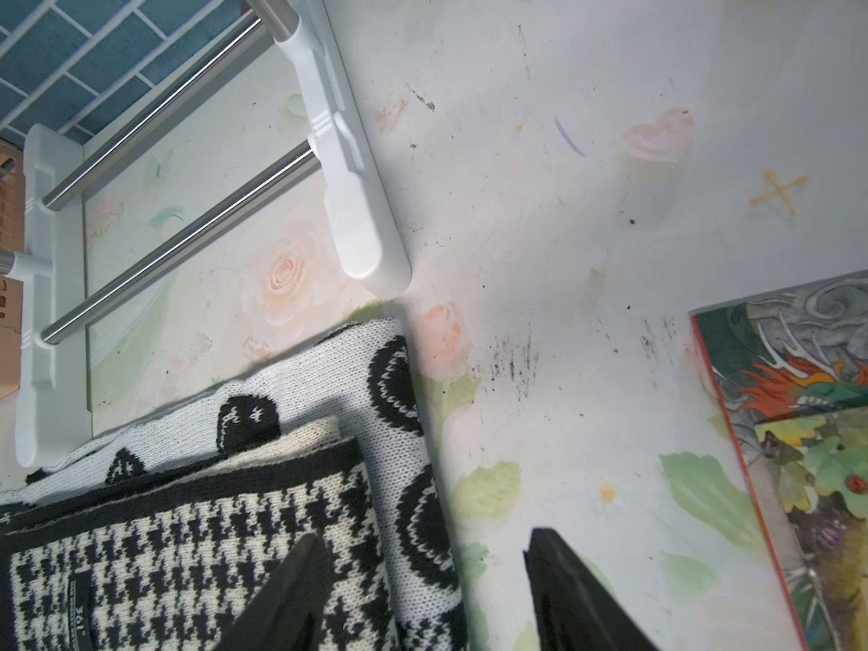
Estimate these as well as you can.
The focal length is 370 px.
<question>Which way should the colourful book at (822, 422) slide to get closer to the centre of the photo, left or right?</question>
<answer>Left.</answer>
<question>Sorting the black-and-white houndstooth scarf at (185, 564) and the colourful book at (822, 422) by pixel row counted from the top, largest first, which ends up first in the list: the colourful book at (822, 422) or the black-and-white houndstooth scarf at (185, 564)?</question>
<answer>The black-and-white houndstooth scarf.</answer>
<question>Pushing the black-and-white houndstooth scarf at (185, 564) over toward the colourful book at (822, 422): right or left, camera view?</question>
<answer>Right.</answer>
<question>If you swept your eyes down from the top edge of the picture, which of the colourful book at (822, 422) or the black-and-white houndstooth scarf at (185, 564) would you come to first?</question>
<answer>The colourful book.</answer>
